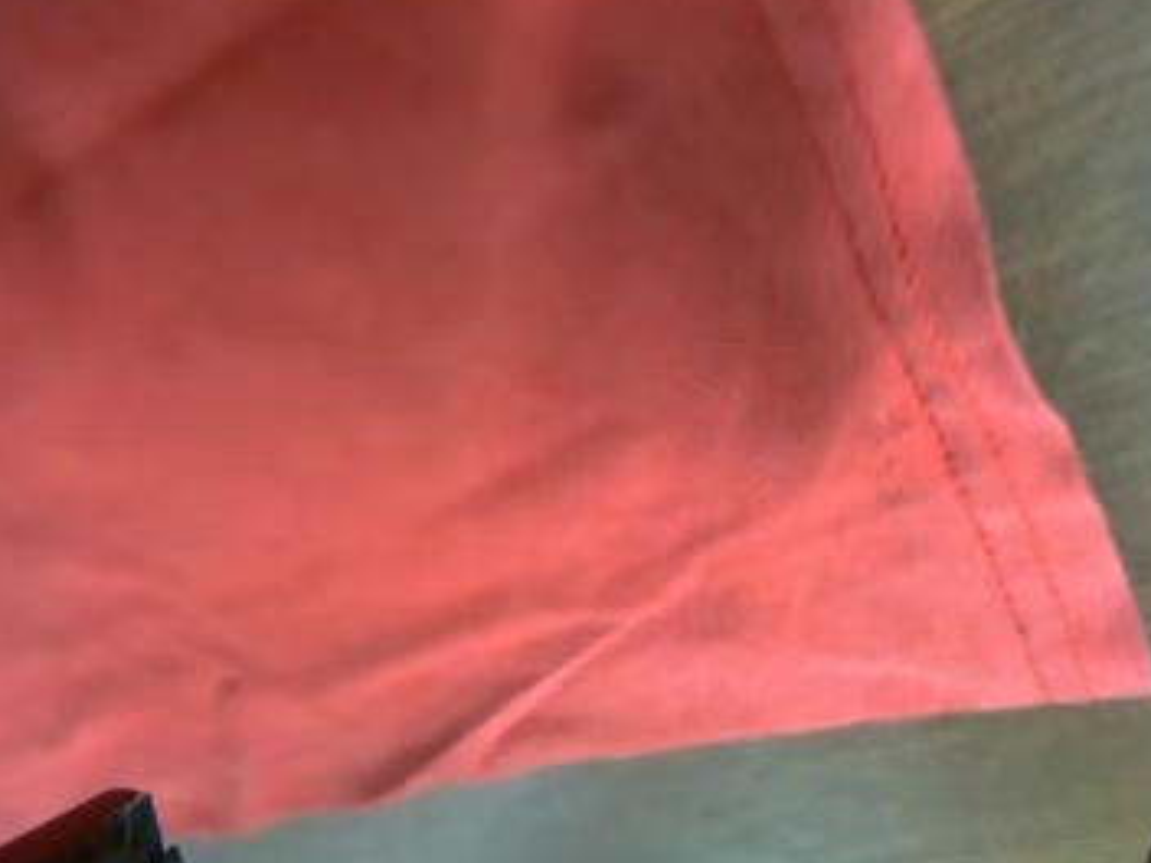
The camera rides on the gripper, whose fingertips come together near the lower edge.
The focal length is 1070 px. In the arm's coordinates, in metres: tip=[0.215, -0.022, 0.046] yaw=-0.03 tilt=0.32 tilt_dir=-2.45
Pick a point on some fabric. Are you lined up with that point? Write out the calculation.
Fabric: at (328, 397)
Spot straight below the gripper: (770, 449)
Gap right in the picture: about -0.066 m
Gap up in the picture: about -0.002 m
Picture right, in the arm's axes = (cos(yaw), sin(yaw)) = (cos(-0.03), sin(-0.03)) = (1.000, -0.030)
Picture up, in the arm's axes = (-sin(yaw), cos(yaw)) = (0.030, 1.000)
Move = gap right * picture right + gap up * picture up = -0.066 * (1.000, -0.030) + (-0.002) * (0.030, 1.000) = (-0.066, 0.000) m
New position = tip + move = (0.215, -0.022) + (-0.066, 0.000) = (0.149, -0.022) m
Distance to move = sqrt((-0.066)^2 + 0.000^2) = 0.066 m
Lined up (within 0.02 m)? 0.066 >= 0.02, so no
